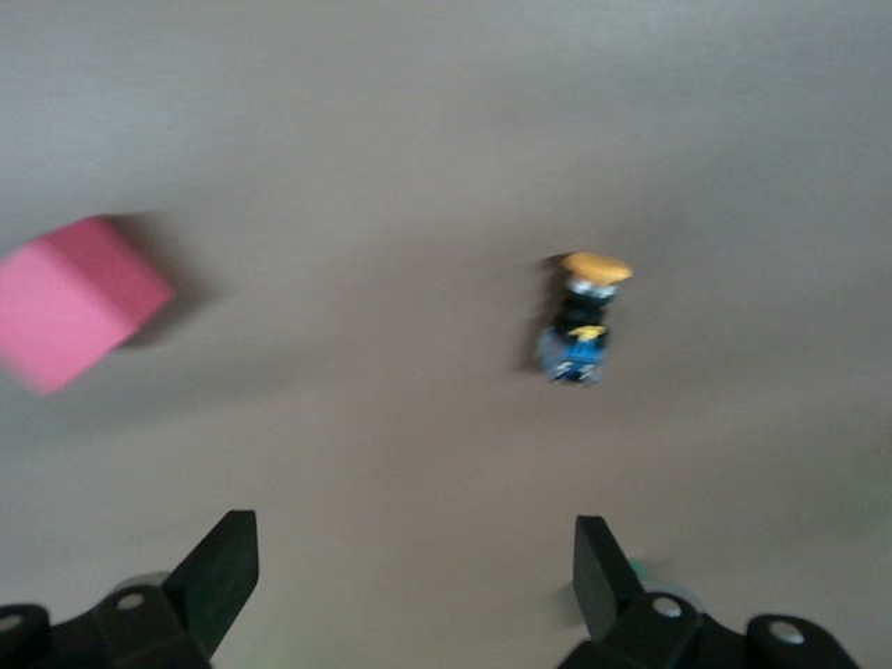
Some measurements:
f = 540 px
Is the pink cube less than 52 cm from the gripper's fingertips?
Yes
